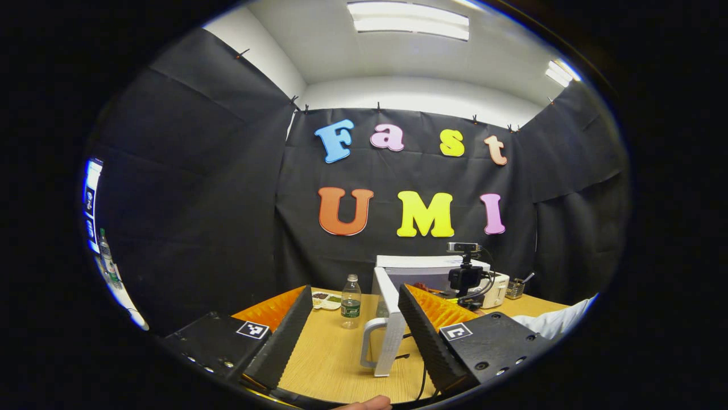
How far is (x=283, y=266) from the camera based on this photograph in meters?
0.867

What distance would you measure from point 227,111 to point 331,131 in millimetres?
699

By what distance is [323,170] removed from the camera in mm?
1035

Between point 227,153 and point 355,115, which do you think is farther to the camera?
point 355,115

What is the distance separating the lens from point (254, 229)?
0.764 metres

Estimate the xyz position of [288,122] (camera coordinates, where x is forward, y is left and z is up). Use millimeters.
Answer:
(1029, 490, 647)

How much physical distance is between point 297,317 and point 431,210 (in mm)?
981

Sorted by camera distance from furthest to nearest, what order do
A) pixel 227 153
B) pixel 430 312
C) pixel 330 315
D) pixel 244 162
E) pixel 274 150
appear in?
1. pixel 274 150
2. pixel 244 162
3. pixel 227 153
4. pixel 330 315
5. pixel 430 312

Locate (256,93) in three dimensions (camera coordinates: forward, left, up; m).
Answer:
(0.739, 0.629, 0.771)

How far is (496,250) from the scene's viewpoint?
0.838 m

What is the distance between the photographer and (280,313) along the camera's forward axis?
9.0 cm

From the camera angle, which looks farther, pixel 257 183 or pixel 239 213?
pixel 257 183

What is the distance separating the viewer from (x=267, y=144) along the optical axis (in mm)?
864

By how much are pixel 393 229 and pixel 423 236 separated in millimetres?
175

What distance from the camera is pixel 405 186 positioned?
101.6 cm

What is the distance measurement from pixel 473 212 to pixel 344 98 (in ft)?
5.365

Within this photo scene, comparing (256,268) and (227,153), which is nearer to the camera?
(227,153)

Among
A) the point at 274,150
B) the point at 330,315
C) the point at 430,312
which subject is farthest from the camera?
the point at 274,150

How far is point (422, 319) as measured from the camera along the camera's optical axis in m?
0.088

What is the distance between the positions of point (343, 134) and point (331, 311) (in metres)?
1.114

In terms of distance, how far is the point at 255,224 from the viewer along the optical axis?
77.2cm

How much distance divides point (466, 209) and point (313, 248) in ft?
2.968

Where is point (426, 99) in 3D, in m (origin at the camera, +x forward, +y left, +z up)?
(1.334, -0.603, 1.135)
